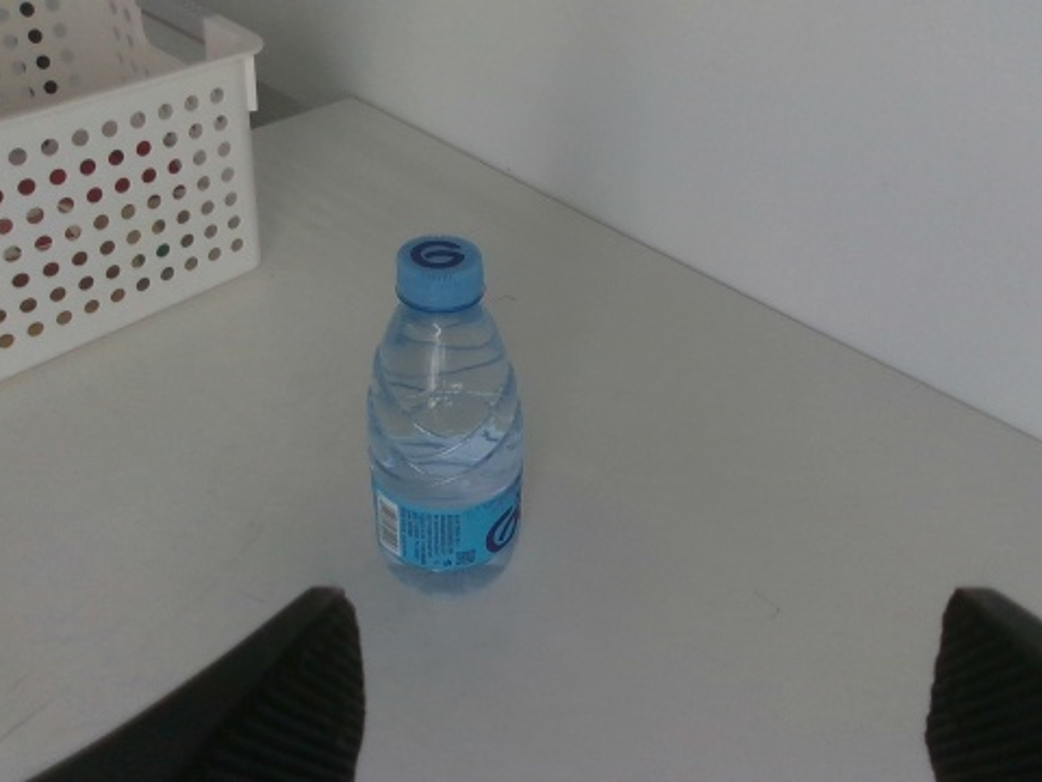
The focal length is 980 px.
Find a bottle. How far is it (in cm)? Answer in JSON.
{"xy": [443, 398], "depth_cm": 36.2}
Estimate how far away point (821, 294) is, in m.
0.61
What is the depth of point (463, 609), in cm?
43.1
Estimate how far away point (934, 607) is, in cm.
45.7
